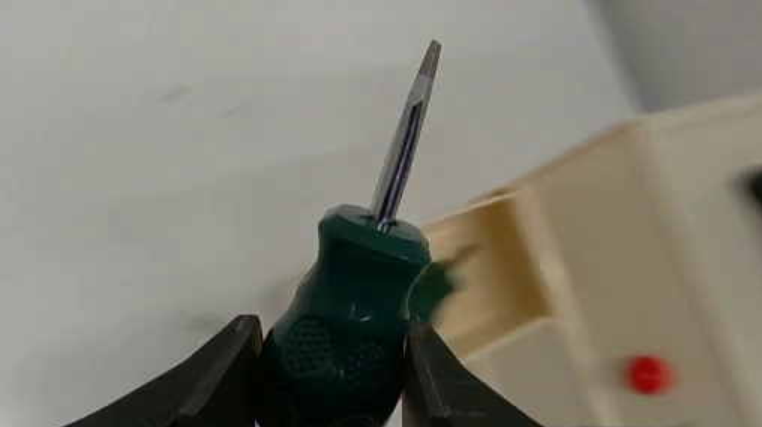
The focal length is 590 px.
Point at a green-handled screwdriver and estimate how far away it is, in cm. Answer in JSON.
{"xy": [333, 355], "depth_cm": 12.8}
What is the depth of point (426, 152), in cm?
50.7
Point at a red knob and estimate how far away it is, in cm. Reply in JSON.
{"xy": [650, 373], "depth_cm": 27.6}
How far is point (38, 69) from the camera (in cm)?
37.2
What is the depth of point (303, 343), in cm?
13.0
